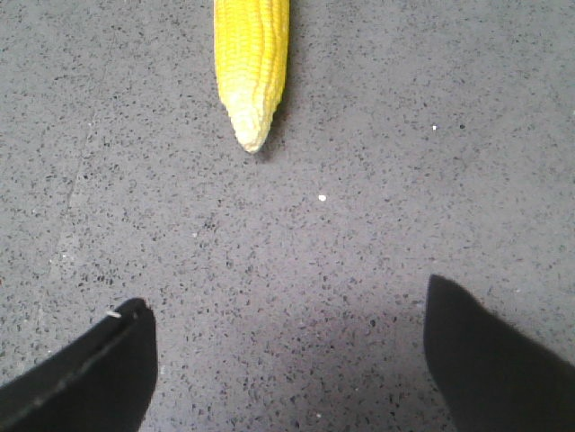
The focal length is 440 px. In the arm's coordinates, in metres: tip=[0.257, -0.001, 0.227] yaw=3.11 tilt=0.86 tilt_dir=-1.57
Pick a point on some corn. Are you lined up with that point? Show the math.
Corn: at (250, 27)
Going straight down, the gripper lands at: (303, 384)
Gap right in the picture: about -0.025 m
Gap up in the picture: about 0.191 m
Picture right, in the arm's axes = (cos(yaw), sin(yaw)) = (cos(3.11), sin(3.11)) = (-1.000, 0.032)
Picture up, in the arm's axes = (-sin(yaw), cos(yaw)) = (-0.032, -1.000)
Move = gap right * picture right + gap up * picture up = -0.025 * (-1.000, 0.032) + 0.191 * (-0.032, -1.000) = (0.019, -0.192) m
Goal = tip + move = (0.257, -0.001) + (0.019, -0.192) = (0.276, -0.193) m
Length of the move = sqrt(0.019^2 + (-0.192)^2) = 0.193 m
Lined up (within 0.02 m)? 0.193 >= 0.02, so no
